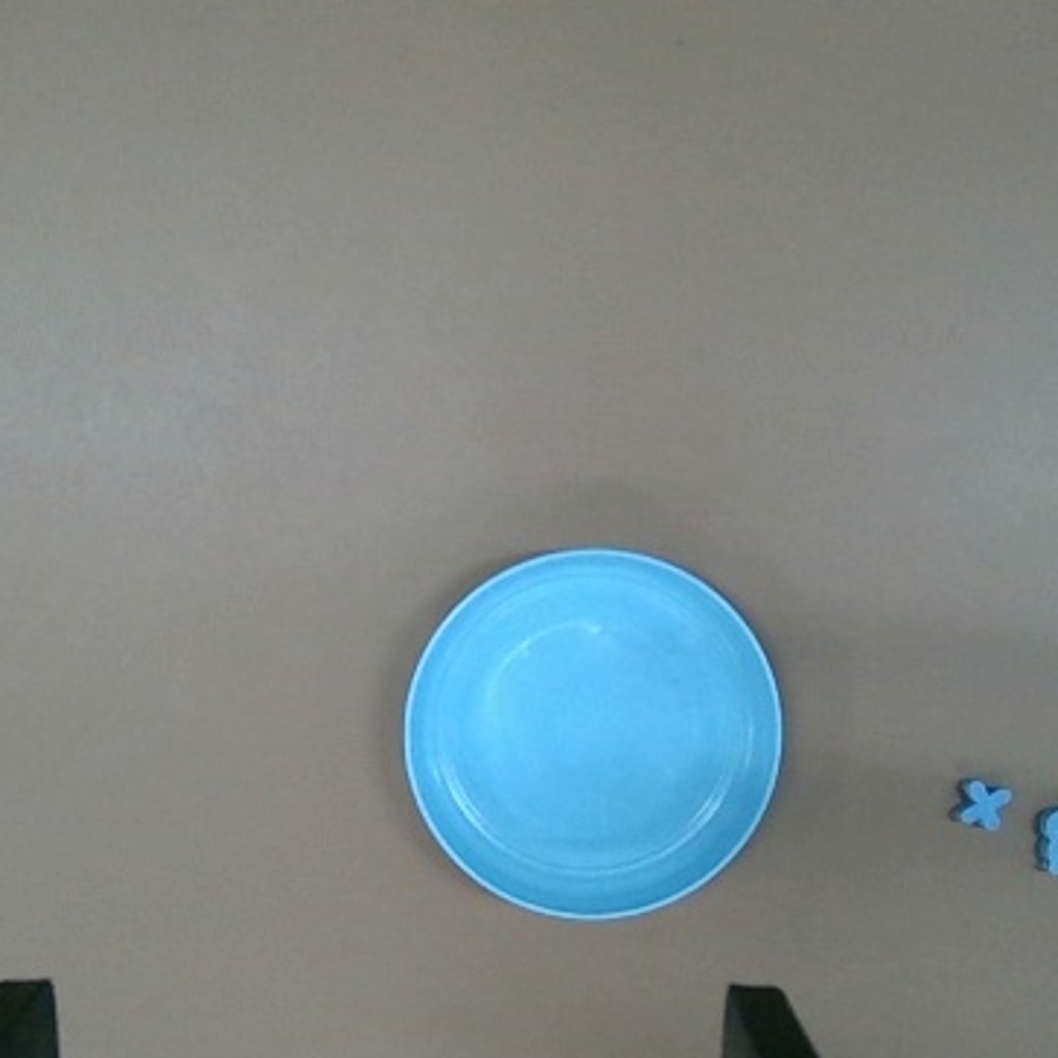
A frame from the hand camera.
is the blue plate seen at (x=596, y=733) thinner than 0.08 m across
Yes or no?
No.

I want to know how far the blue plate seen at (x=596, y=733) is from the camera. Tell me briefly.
Looking through the camera, the blue plate seen at (x=596, y=733) is about 61.9 cm away.

